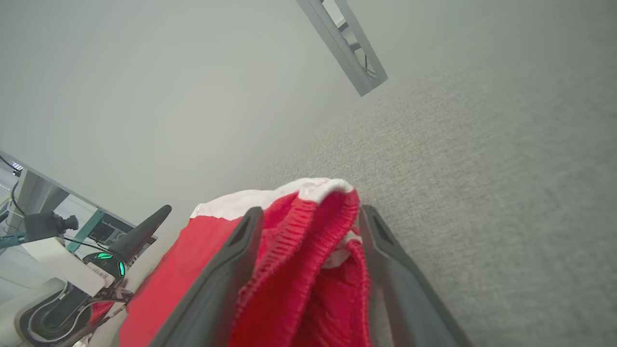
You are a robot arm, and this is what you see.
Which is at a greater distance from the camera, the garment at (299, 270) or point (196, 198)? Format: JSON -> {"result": "point (196, 198)"}
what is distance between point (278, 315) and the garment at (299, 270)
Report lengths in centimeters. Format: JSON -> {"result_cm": 1.9}
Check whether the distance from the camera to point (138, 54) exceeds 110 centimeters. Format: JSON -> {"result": false}
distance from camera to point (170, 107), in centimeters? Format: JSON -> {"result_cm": 59.9}
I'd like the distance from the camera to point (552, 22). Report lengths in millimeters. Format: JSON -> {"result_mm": 144}
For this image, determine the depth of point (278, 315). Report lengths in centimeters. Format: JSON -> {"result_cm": 9.5}
